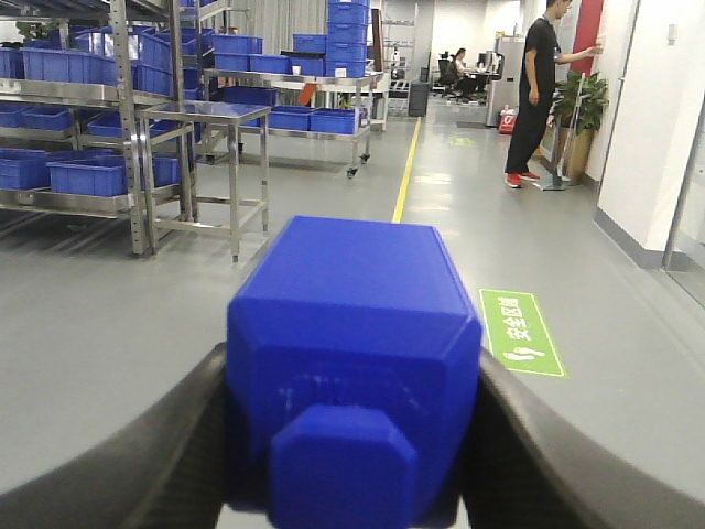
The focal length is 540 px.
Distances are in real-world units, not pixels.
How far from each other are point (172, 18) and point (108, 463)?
3.401 metres

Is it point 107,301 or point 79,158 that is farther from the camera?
point 79,158

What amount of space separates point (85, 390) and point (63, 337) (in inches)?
16.39

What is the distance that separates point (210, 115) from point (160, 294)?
91.6 cm

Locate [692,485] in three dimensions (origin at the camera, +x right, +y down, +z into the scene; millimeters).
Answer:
(951, 673, 1538)

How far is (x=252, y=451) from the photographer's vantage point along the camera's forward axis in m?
0.092

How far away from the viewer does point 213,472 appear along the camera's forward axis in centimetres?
9.0

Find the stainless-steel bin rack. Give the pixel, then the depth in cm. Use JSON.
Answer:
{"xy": [128, 131], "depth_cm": 265.9}

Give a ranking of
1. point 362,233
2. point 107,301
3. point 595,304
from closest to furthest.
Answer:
point 362,233 → point 107,301 → point 595,304

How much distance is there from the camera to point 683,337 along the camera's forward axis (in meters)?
2.392

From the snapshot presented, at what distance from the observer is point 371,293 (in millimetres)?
101

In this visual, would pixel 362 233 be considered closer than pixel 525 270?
Yes

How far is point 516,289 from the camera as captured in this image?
2.777 m

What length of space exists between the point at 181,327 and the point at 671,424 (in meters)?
1.813

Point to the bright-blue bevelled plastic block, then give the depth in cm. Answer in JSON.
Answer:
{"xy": [349, 314], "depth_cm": 9.4}

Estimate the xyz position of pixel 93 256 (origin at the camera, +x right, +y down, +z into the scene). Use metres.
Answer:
(-1.389, 0.051, 2.905)

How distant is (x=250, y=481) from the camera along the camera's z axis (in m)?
0.094

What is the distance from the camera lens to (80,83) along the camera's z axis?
254.3 centimetres

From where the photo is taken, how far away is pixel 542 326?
94.76 inches
